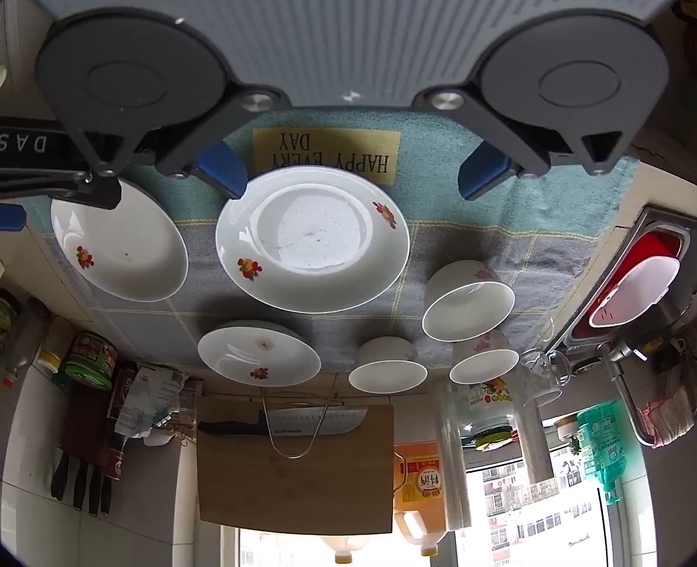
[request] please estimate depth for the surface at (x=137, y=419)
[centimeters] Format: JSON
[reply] {"result_cm": 46.0}
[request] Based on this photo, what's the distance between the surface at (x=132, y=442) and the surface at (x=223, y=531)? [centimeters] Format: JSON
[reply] {"result_cm": 27.7}
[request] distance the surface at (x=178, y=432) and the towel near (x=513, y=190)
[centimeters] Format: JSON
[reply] {"result_cm": 67.6}
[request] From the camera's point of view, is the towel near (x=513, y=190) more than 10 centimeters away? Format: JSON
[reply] {"result": true}
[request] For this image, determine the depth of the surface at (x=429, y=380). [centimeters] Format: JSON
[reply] {"result_cm": 59.6}
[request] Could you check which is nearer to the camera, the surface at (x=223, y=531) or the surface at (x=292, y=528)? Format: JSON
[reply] {"result": "surface at (x=292, y=528)"}
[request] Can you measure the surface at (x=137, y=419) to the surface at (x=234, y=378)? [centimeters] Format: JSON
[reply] {"result_cm": 22.4}
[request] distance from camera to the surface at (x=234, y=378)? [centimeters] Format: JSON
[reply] {"result_cm": 49.1}
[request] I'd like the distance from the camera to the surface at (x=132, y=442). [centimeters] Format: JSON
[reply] {"result_cm": 50.8}
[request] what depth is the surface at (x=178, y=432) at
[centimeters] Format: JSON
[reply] {"result_cm": 51.9}
